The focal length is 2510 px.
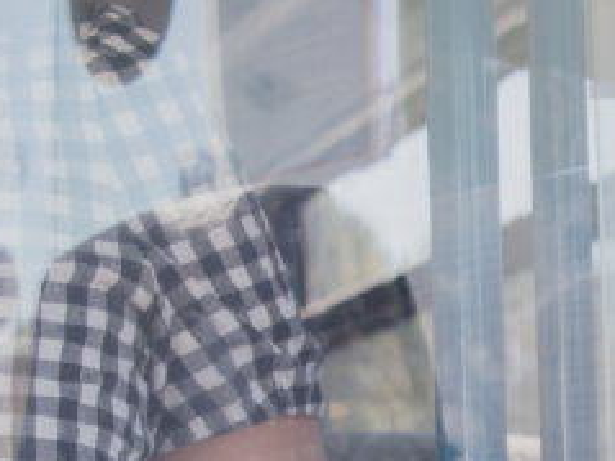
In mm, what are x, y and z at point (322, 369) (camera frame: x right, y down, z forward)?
(8, 54, 980)

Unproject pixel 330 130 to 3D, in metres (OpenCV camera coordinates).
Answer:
(0.01, -0.04, 0.98)

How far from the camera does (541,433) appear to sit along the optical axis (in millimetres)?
1028

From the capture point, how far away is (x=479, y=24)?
1029mm

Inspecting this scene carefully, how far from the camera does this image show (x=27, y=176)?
2.94 feet

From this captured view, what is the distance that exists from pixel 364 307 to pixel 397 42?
0.11 m

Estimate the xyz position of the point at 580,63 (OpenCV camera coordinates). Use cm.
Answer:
(12, -7, 105)

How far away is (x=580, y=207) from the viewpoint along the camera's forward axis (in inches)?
41.1

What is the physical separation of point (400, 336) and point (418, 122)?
9 centimetres

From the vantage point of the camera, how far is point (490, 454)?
1009 mm

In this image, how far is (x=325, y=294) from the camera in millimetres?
989

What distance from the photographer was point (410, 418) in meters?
1.00

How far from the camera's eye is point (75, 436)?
0.90m

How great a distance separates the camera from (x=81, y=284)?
908 millimetres
